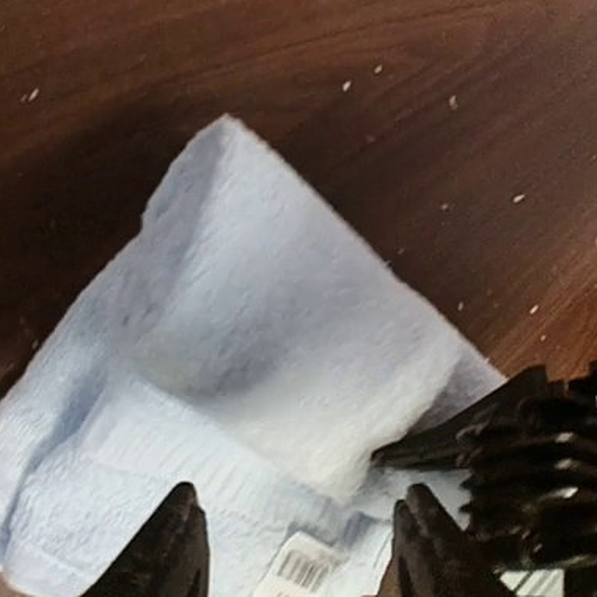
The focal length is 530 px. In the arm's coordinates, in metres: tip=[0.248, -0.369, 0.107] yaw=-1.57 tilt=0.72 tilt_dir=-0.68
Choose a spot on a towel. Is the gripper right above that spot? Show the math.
Towel: pixel (252, 332)
Spot straight below the gripper: (184, 424)
Gap right in the picture ≈ 0.016 m
Gap up in the picture ≈ 0.031 m
Picture right, in the arm's axes = (cos(yaw), sin(yaw)) = (cos(-1.57), sin(-1.57)) = (0.001, -1.000)
Picture up, in the arm's axes = (-sin(yaw), cos(yaw)) = (1.000, 0.001)
Move = gap right × picture right + gap up × picture up = 0.016 × (0.001, -1.000) + 0.031 × (1.000, 0.001) = (0.031, -0.016) m
New position = tip + move = (0.248, -0.369) + (0.031, -0.016) = (0.279, -0.385) m
Length of the move = √(0.031² + (-0.016)²) = 0.035 m
Lined up (within 0.02 m)? 0.035 ≥ 0.02, so no
